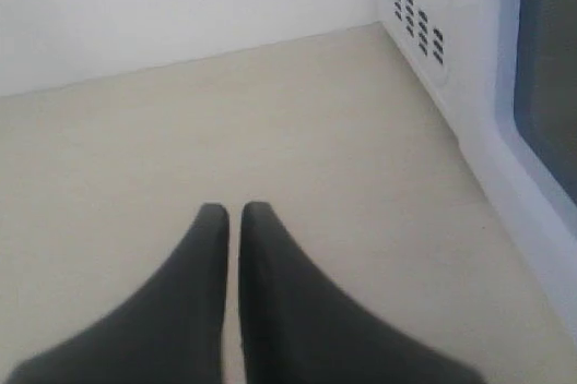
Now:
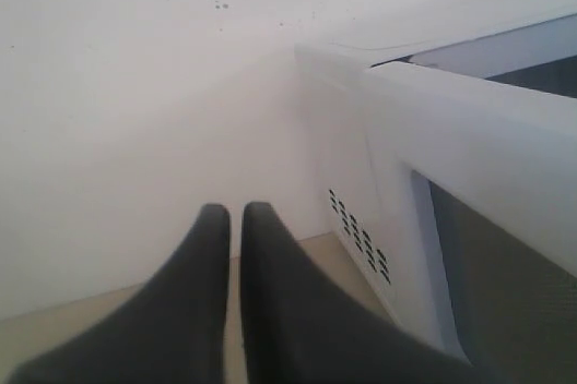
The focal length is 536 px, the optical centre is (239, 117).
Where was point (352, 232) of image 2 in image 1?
[404, 16]
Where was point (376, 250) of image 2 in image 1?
[432, 30]
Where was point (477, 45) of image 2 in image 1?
out of view
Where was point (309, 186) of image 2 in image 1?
out of view
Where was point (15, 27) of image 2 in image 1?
out of view
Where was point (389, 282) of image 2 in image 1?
[441, 62]
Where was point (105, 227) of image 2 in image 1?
[138, 2]
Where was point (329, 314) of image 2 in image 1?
on the gripper
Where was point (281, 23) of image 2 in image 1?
out of view
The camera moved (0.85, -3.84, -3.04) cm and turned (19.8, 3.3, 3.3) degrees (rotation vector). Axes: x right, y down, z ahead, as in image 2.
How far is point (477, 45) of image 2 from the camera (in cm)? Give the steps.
In image 1: out of view, so can't triangulate
Depth by eye ≈ 37.0 cm
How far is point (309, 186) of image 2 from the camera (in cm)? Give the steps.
In image 1: out of view, so can't triangulate
Depth by eye ≈ 61.4 cm
